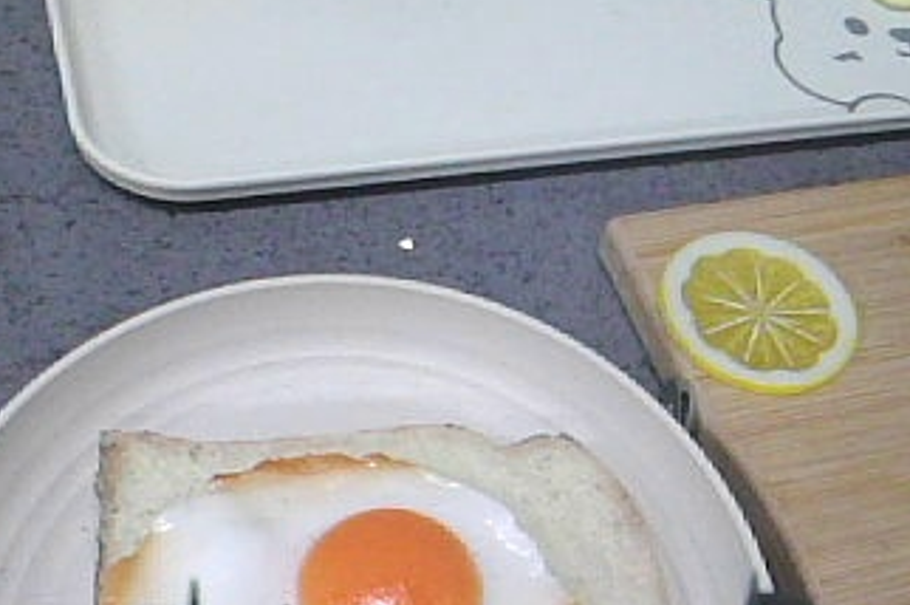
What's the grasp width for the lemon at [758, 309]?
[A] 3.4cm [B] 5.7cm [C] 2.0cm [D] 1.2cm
B
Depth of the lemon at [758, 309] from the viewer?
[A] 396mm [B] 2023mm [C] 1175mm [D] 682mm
A
